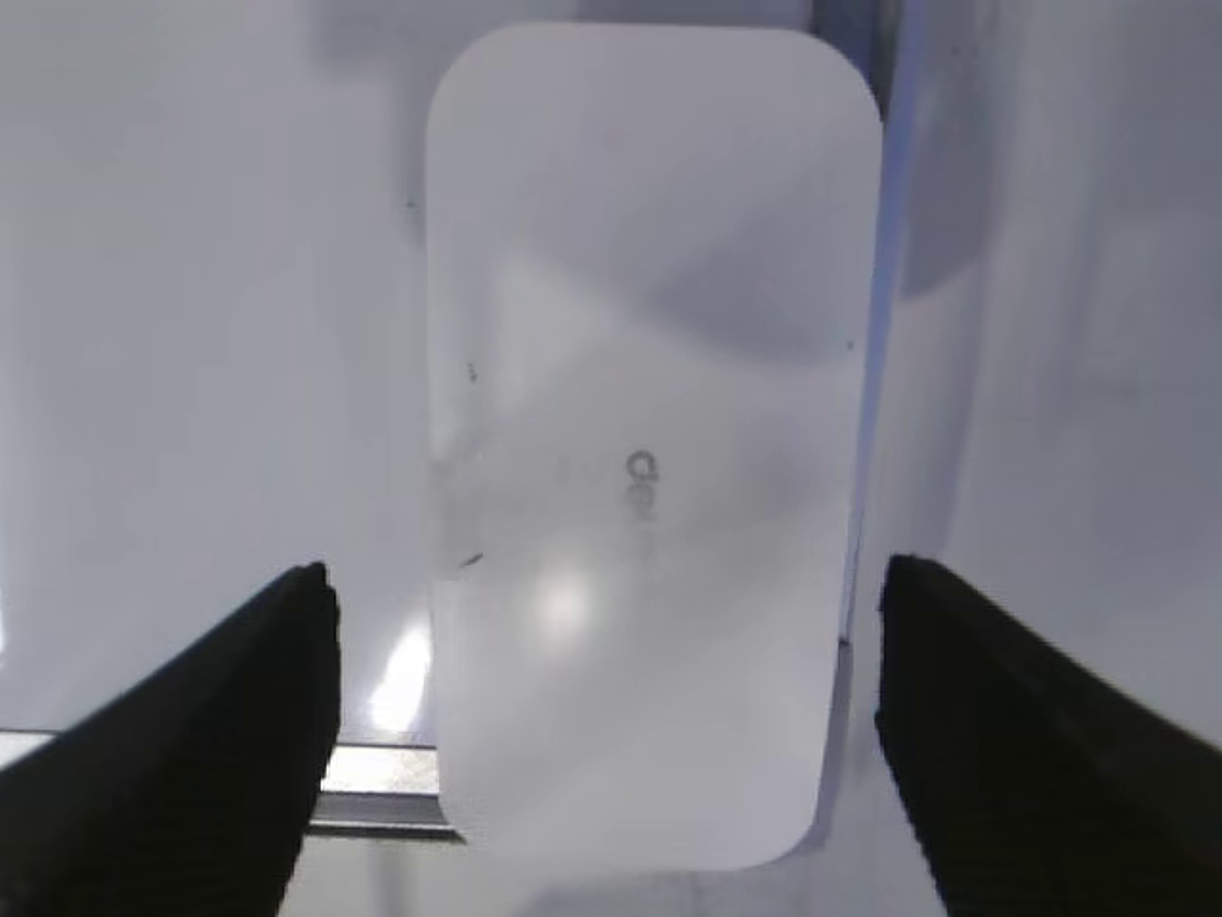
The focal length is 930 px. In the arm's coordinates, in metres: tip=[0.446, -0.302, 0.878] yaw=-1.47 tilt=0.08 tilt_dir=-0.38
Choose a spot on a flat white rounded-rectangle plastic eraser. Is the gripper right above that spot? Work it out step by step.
Flat white rounded-rectangle plastic eraser: at (650, 440)
Spot straight below the gripper: (600, 562)
Gap right in the image ≈ 0.007 m
Gap up in the image ≈ 0.017 m
Image right, in the arm's axes = (cos(yaw), sin(yaw)) = (cos(-1.47), sin(-1.47)) = (0.101, -0.995)
Image up, in the arm's axes = (-sin(yaw), cos(yaw)) = (0.995, 0.101)
Move = gap right * image right + gap up * image up = 0.007 * (0.101, -0.995) + 0.017 * (0.995, 0.101) = (0.018, -0.005) m
New position = tip + move = (0.446, -0.302) + (0.018, -0.005) = (0.464, -0.307) m
Distance to move = sqrt(0.018^2 + (-0.005)^2) = 0.019 m
Lined up (within 0.02 m)? 0.019 < 0.02, so yes
